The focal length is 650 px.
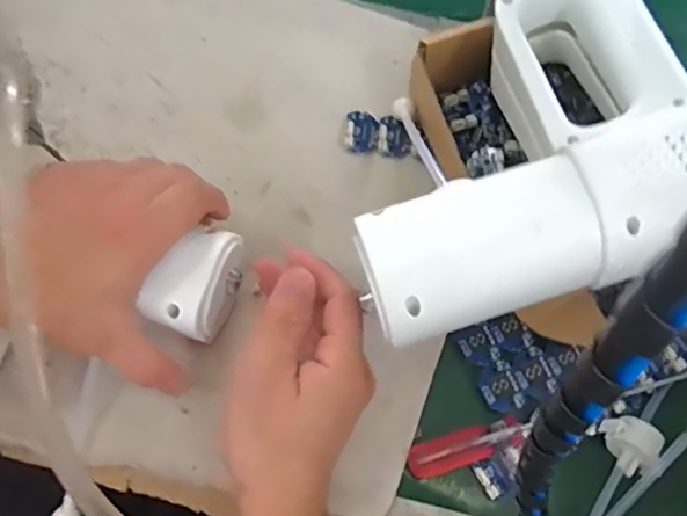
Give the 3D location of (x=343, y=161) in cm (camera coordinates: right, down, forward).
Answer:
(0.0, -6.3, 43.6)

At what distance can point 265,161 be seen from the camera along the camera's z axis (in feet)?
1.44

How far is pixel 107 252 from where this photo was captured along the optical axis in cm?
32.4

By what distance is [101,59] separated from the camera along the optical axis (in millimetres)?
468

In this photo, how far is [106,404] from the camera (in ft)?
1.24

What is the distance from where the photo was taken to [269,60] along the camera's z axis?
461 mm

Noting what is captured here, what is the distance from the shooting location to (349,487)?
0.35 meters

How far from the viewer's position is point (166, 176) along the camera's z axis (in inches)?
13.94

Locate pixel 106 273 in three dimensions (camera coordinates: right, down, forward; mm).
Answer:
(-114, 8, 324)

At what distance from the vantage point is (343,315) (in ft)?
1.08

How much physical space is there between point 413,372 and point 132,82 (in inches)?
10.70

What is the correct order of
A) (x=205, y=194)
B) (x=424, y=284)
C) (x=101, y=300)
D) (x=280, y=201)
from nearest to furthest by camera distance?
(x=424, y=284) < (x=101, y=300) < (x=205, y=194) < (x=280, y=201)

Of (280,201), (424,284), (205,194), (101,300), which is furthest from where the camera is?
(280,201)

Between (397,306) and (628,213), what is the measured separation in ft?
0.36

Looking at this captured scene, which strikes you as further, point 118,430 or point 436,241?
point 118,430

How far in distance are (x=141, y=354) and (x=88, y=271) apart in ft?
0.17

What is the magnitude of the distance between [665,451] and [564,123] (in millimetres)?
190

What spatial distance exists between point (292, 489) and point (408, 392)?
0.309 ft

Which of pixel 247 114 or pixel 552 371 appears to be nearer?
pixel 552 371

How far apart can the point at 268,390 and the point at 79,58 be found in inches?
11.60

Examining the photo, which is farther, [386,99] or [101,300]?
[386,99]

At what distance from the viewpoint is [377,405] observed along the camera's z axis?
1.199ft

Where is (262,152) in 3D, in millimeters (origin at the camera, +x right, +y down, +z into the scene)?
(-53, -69, 441)
